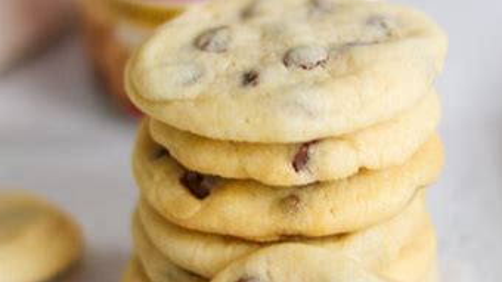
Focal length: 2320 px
I want to know how far the cookie at (285, 68) is from the camera. Measure in centimeters. Leave out the unit.
Answer:
46.0
I want to know how far the stack of cookie at (281, 145) is from the camera. Measure in centimeters. Leave out the unit.
Answer:
45.4
I want to know how far point (217, 18) is from the camera. Measure in centimeters. Leave out the unit.
Answer:
49.0
I want to know how far point (58, 56) is from the camera. Measure in centimeters. Leave out the unit.
Answer:
62.4
I want to know how far point (5, 256) is from the camera. Measure in centimeters. Leave out the unit.
Answer:
49.7
I want to know how far point (477, 182) is from the camera. Measure in centimeters. Leave out the unit.
Answer:
54.7
Calculate the distance from the stack of cookie at (281, 145) to the cookie at (285, 68). Measure in centimeters. Leave out the unit.
Answer:
1.7
Please compute the straight-line distance between point (477, 182) and point (58, 56). Measure in centimeters. Leave out the unit.
Answer:
13.5
